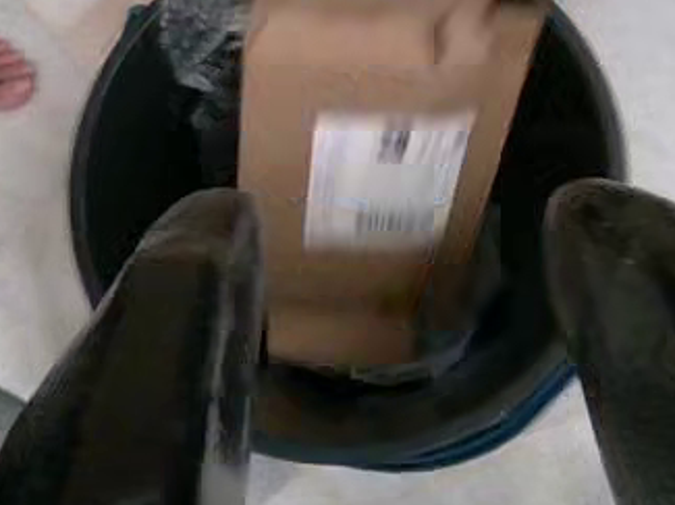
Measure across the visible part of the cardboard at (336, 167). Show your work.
Actual size ≈ 14.9 cm
Opposite edges: (239, 164), (492, 174)
Apparent size = √((492 − 239)² + (174 − 164)²) = 253 px
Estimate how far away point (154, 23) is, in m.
0.497
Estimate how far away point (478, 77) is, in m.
0.452
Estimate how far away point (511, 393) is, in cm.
41.7
